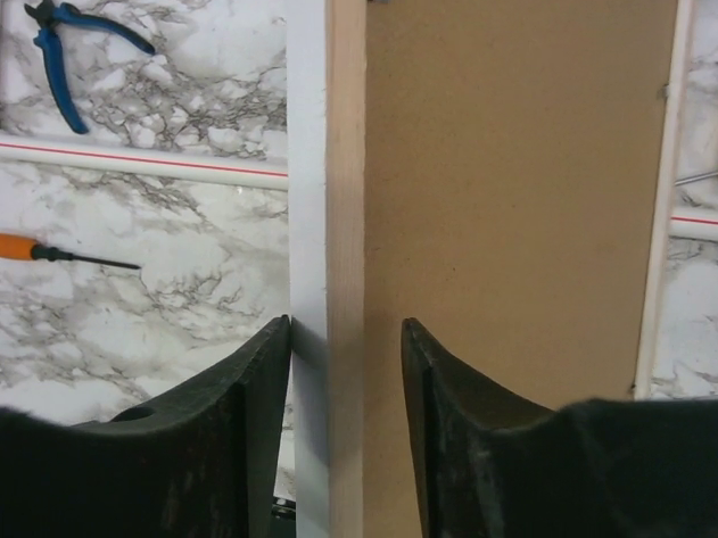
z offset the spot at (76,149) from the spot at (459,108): 28 cm
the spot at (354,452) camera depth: 15 cm
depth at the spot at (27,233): 51 cm
